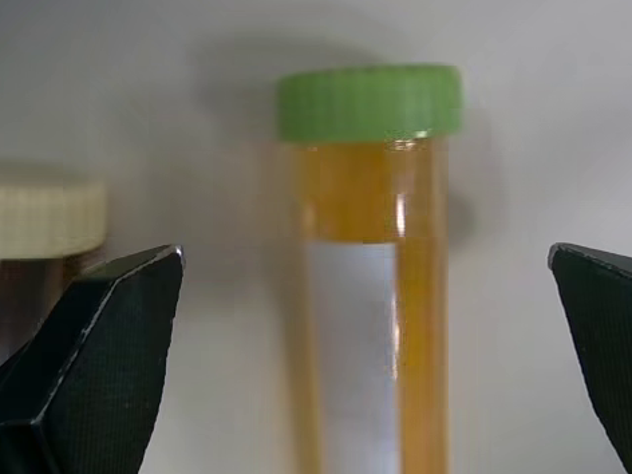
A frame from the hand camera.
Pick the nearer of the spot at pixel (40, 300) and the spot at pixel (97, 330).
spot at pixel (97, 330)
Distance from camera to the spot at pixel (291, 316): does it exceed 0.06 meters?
Yes
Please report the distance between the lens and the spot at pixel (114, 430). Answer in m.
0.071
